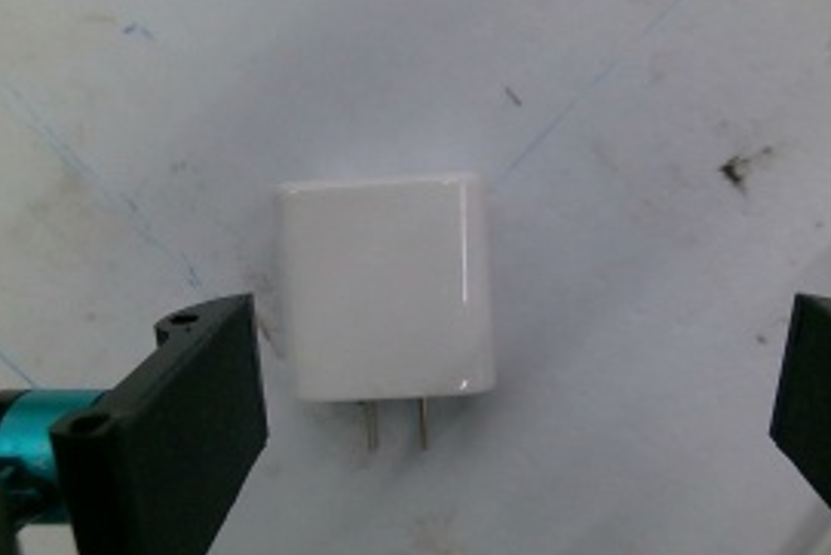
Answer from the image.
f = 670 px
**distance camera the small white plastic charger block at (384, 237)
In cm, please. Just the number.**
14.6

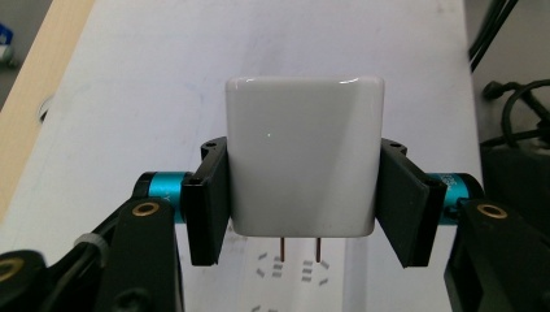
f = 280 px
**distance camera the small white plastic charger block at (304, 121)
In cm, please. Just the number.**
8.9

